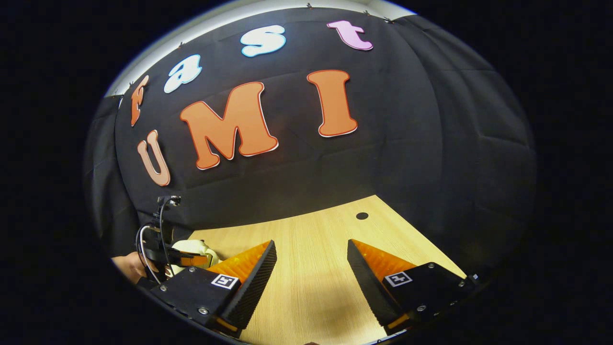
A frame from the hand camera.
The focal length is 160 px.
Can you see whether point (236, 166) or point (266, 102) is farther from the camera? Return JSON.
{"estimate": "point (236, 166)"}
Can you see whether point (379, 135) or point (420, 212) is farther from the camera? Return JSON.
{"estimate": "point (420, 212)"}
Can you see whether point (283, 196) or point (231, 154) is farther from the camera? Return JSON.
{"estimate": "point (283, 196)"}
Give the depth of point (339, 172) relative to the camera. Measure in mm. No need to be exact. Return JSON.
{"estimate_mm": 638}
Find the distance between point (231, 154) and point (266, 102). Measure in mm. No need to be exact. Return JSON.
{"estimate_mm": 250}
In three-dimensional space, how far apart are point (236, 166) and point (379, 135), in mm? No need to be exact. Return JSON.
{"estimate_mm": 603}
Distance from point (420, 212) to point (339, 172), in mm? No need to be exact. Return JSON.
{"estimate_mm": 622}
